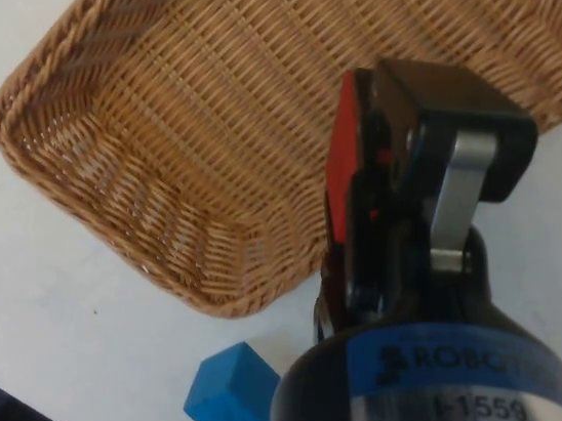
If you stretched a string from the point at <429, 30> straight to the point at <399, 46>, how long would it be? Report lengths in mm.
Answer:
16 mm.
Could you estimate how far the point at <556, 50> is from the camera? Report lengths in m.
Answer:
0.294 m.
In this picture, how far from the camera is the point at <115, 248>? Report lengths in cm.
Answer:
37.6 cm.
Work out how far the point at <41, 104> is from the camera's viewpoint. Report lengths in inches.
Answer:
13.7 in.
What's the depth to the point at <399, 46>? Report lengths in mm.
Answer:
330 mm.
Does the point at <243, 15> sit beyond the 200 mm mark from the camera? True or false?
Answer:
True.
